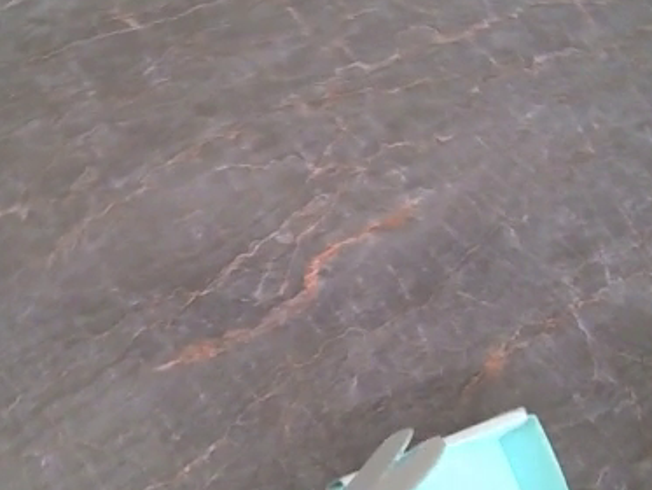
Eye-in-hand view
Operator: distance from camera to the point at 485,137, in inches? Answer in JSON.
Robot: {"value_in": 17.5}
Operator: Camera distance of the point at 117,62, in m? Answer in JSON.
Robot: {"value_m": 0.412}
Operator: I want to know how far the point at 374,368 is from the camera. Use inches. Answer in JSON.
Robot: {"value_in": 14.8}
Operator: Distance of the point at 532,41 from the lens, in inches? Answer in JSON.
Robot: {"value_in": 18.9}
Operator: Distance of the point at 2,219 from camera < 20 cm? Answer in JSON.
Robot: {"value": false}
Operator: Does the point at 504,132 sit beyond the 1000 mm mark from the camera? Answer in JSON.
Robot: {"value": false}
